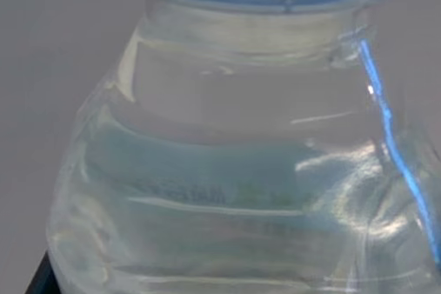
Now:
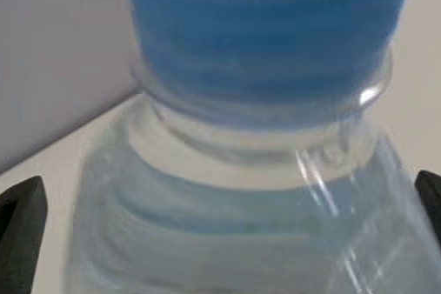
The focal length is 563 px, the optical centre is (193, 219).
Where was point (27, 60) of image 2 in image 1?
out of view
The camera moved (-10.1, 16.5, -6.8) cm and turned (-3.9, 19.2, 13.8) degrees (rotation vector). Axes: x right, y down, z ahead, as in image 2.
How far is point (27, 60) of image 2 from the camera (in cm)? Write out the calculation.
Match in image 1: out of view, so can't triangulate
Estimated depth ≈ 27.5 cm
